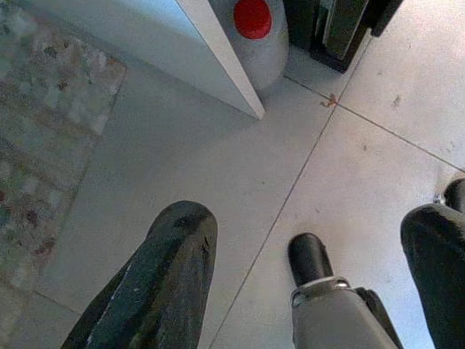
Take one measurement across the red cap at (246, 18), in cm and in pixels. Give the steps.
Actual size ≈ 4.1 cm
Endpoints: (233, 18), (271, 18)
Size in the image = 271 − 233 = 38 px
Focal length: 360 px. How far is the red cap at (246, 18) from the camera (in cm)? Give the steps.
Depth = focal length × actual size ÷ size in the image = 360 × 4.1 ÷ 38 = 38.8 cm
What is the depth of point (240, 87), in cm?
38.3
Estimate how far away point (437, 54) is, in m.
0.607
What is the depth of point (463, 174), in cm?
62.6
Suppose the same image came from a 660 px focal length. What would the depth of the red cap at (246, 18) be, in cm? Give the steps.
Depth = focal length × actual size ÷ size in the image = 660 × 4.1 ÷ 38 = 71.2 cm
